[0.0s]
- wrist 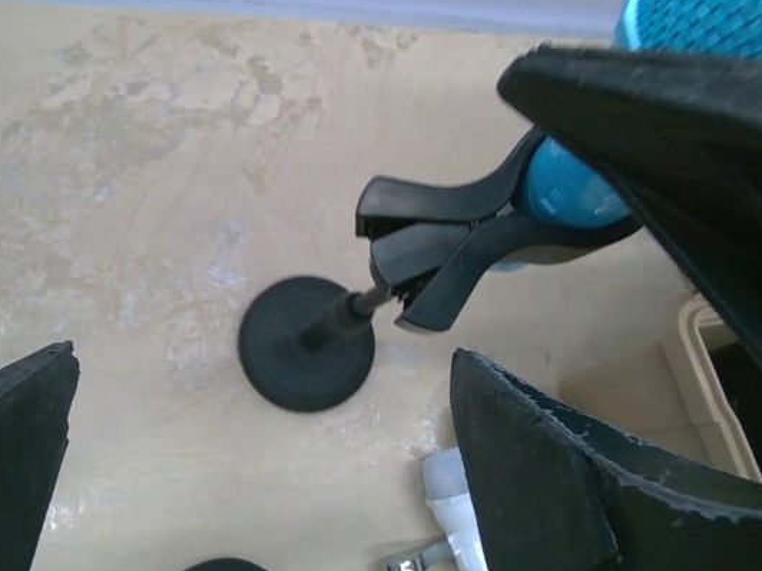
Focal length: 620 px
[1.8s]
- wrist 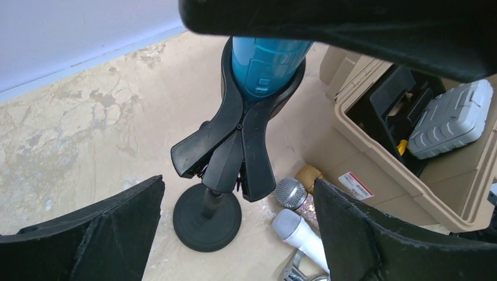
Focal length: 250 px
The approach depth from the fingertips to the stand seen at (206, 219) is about 95 mm.
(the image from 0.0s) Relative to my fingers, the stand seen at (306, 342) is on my right.
